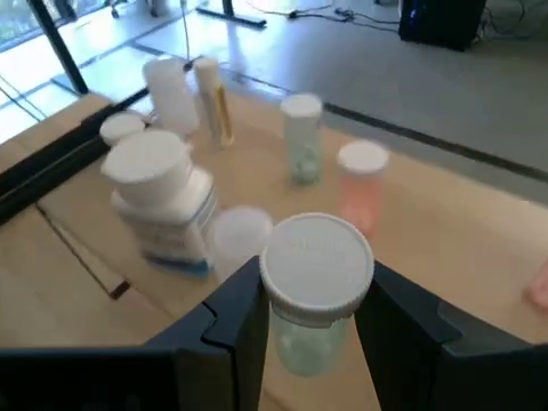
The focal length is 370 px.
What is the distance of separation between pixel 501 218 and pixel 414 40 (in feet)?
8.95

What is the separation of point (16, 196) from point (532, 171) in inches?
73.63

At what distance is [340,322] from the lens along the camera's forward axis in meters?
0.09

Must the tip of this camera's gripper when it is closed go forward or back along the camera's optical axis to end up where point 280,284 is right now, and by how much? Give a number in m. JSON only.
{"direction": "back", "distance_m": 0.027}

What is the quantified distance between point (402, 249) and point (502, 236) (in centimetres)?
6.5

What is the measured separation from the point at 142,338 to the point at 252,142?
0.732ft

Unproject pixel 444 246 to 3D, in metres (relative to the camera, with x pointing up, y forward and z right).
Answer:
(-0.026, 0.234, 0.109)

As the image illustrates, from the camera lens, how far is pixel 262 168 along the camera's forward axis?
0.29 meters

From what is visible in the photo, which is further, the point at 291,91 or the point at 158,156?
the point at 291,91

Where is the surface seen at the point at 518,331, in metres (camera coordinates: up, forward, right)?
(-0.066, 0.188, 0.127)

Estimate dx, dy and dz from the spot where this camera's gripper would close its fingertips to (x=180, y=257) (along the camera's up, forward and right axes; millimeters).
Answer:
(-11, 104, -65)

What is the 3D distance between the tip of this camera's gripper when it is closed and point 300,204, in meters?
0.16

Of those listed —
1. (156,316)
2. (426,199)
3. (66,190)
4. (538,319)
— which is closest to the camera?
(538,319)

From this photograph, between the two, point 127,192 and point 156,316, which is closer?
point 127,192

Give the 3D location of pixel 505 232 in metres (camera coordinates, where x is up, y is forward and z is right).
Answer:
(-0.017, 0.235, 0.150)

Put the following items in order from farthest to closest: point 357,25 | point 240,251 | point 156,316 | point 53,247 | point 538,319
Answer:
point 357,25 → point 53,247 → point 156,316 → point 538,319 → point 240,251

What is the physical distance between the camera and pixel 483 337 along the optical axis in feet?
0.20

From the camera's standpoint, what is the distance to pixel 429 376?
2.40 inches

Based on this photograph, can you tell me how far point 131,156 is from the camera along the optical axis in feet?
0.59

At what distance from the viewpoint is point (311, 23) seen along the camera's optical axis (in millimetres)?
2912

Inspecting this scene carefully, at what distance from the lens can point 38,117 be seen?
7.653 feet

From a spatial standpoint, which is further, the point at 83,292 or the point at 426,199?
the point at 83,292

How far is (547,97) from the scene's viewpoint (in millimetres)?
1966

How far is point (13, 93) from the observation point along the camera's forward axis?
2.56 metres

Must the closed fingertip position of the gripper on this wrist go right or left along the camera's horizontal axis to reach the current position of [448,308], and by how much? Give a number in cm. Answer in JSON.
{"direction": "right", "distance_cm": 2.1}

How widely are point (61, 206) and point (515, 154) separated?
6.333 feet

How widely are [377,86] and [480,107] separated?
58.1 cm
